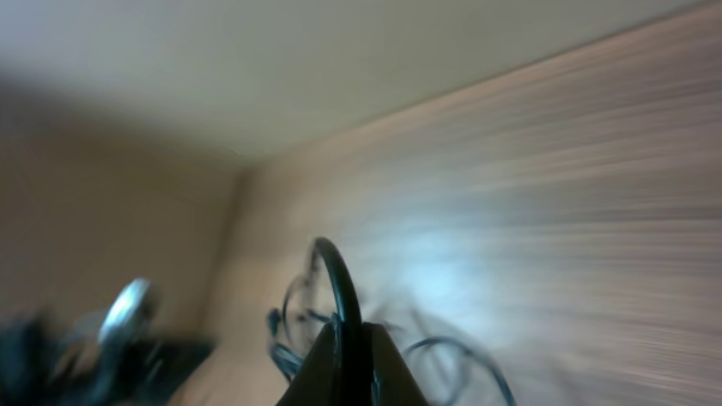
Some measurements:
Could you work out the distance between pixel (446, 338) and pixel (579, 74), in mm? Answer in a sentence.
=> The real-world distance between pixel (446, 338) and pixel (579, 74) is approximately 367 millimetres.
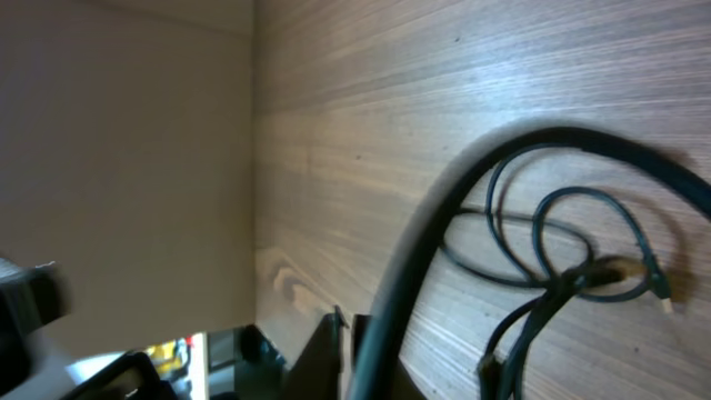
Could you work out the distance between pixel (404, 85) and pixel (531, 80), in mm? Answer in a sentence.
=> The real-world distance between pixel (404, 85) and pixel (531, 80) is approximately 152 millimetres.
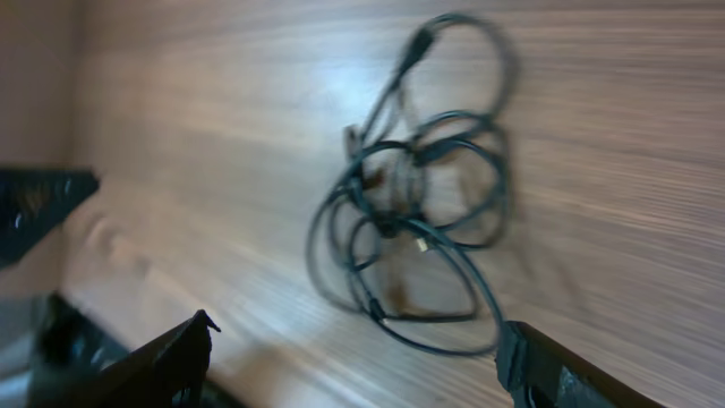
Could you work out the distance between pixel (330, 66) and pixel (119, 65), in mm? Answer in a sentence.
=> The real-world distance between pixel (330, 66) and pixel (119, 65) is approximately 463 millimetres.
